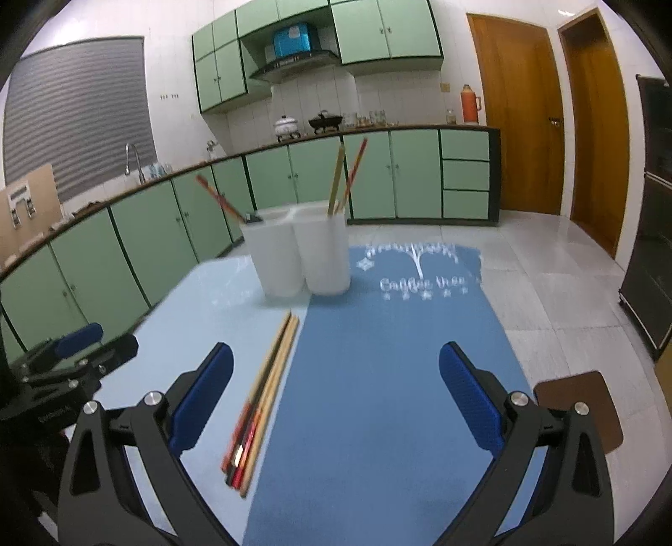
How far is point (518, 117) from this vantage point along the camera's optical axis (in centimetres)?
159.1

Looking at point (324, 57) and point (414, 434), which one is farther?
point (324, 57)

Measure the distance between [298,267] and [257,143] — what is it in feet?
8.865

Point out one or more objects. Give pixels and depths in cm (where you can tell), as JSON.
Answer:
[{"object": "brown stool seat", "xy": [603, 411]}, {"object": "white two-cup utensil holder", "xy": [300, 250], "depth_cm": 35.8}, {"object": "dark blue mat", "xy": [378, 357], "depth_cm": 26.8}]

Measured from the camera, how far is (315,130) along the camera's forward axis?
2065 mm

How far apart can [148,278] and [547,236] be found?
287.1 cm

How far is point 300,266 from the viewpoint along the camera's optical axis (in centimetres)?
39.1

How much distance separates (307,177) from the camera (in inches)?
80.20

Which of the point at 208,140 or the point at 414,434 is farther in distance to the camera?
the point at 208,140

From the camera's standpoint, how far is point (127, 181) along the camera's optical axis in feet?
4.699

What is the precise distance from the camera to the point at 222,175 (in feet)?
6.131

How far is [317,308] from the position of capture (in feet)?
1.181

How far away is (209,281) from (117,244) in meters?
1.176

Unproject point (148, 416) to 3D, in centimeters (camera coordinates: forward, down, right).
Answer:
(5.3, 4.3, -5.6)

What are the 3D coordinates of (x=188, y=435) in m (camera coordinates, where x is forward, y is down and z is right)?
(0.062, 0.053, -0.049)

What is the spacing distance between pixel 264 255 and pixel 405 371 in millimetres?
246

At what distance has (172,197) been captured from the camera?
1.405 metres

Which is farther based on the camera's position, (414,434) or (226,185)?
(226,185)
